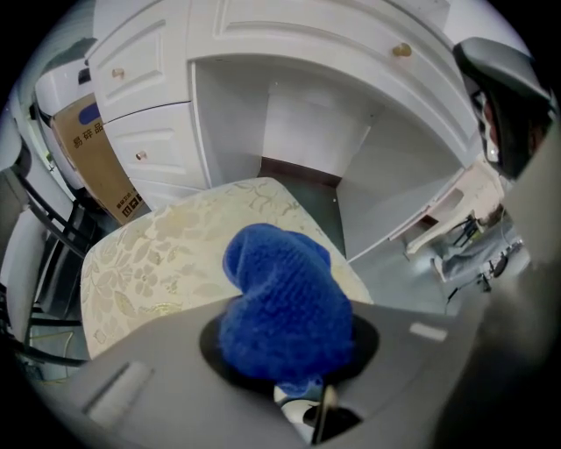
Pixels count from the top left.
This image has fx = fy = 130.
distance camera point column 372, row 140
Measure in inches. 22.2in
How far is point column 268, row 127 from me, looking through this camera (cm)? 67.7cm
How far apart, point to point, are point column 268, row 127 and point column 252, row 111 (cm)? 28.1cm
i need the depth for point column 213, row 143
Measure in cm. 27.1cm
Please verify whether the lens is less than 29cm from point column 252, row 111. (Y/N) N
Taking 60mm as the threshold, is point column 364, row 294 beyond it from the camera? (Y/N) Y
